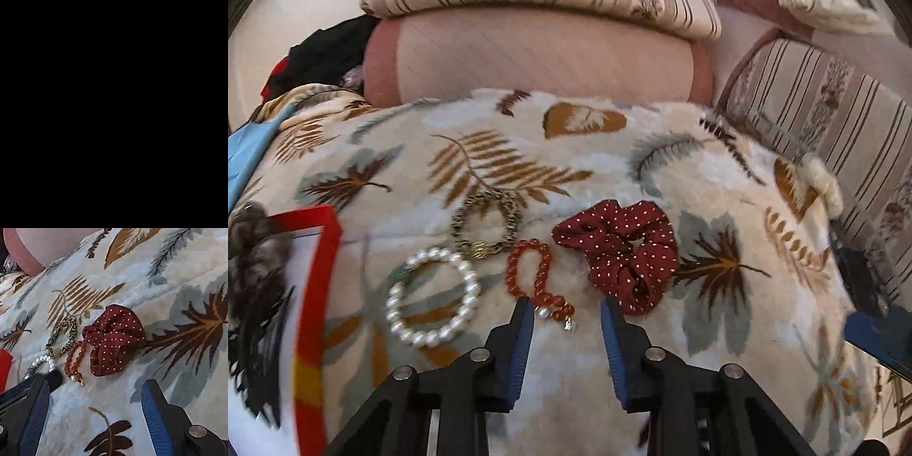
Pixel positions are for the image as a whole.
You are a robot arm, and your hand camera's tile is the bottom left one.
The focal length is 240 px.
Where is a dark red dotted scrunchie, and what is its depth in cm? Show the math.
Pixel: (112, 339)
Edges: (90, 361), (137, 317)
Span in pixels = √((137 − 90)² + (361 − 317)²) = 64 px
Real span ≈ 7.2 cm
Depth = focal length × real span / span in pixels = 240 × 7.2 / 64 = 27.0 cm
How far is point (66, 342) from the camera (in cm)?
36.6
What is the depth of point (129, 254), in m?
0.405
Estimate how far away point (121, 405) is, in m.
0.232
